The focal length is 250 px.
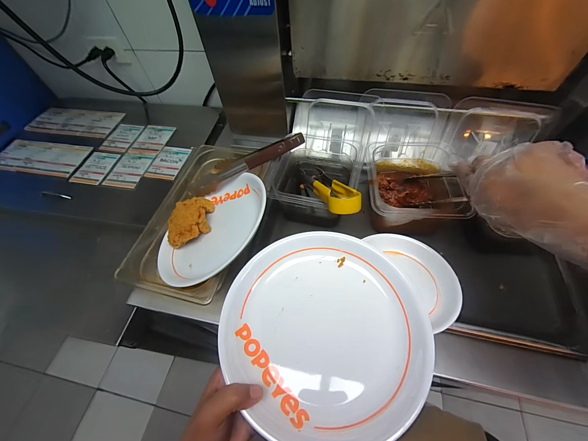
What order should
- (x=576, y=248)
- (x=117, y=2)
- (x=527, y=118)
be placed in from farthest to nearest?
1. (x=117, y=2)
2. (x=527, y=118)
3. (x=576, y=248)

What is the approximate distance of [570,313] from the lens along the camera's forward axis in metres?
0.38

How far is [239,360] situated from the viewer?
26.9 cm

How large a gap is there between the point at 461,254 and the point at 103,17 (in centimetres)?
103.5

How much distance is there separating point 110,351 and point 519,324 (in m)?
1.52

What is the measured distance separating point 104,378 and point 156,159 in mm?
1104

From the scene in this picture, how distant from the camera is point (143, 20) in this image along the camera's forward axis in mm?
699

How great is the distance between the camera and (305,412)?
0.806 feet

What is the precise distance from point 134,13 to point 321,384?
0.97 meters

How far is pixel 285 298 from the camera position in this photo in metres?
0.31

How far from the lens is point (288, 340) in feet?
0.95

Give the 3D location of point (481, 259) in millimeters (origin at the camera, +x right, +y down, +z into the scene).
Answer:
(328, 68, 439)

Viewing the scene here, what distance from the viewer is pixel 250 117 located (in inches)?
23.56

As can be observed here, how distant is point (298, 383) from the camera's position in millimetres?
264

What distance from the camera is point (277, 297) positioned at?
313mm

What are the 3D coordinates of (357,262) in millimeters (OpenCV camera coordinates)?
(84, 55, 331)

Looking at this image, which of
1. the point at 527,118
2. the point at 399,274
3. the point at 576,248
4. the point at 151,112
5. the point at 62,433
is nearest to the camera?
the point at 576,248

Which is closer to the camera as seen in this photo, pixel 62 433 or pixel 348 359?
pixel 348 359

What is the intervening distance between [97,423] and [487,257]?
5.048 feet

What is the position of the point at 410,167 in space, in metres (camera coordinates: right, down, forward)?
(0.237, -0.108, 0.509)

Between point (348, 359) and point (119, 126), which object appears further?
point (119, 126)

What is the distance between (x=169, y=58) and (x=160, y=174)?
0.40m

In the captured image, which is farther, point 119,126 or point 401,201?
point 119,126
